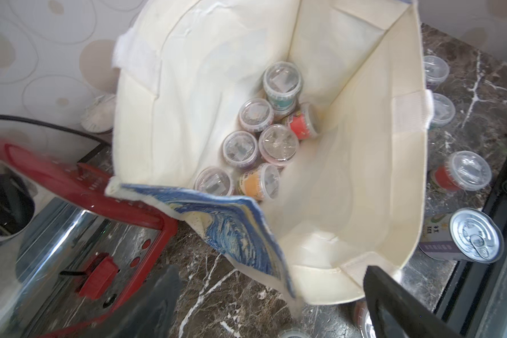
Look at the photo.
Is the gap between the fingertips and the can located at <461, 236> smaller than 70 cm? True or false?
True.
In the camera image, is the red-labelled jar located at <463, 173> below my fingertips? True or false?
False.
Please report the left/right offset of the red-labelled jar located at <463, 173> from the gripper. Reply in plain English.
Measured left/right from the fingertips, the red-labelled jar located at <463, 173> sits 34.7 cm right.
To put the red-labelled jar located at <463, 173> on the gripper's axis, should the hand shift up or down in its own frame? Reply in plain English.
In the gripper's frame, pointing straight at the red-labelled jar located at <463, 173> requires the gripper to move down.
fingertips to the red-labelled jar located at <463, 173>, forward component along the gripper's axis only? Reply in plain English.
Ignoring sideways offset, the red-labelled jar located at <463, 173> is ahead of the fingertips along the gripper's axis by 24.0 cm.
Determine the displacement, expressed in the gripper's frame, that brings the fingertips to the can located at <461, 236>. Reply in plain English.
The hand-frame displacement from the fingertips to the can located at <461, 236> is 29.0 cm right, 13.3 cm down and 15.2 cm forward.
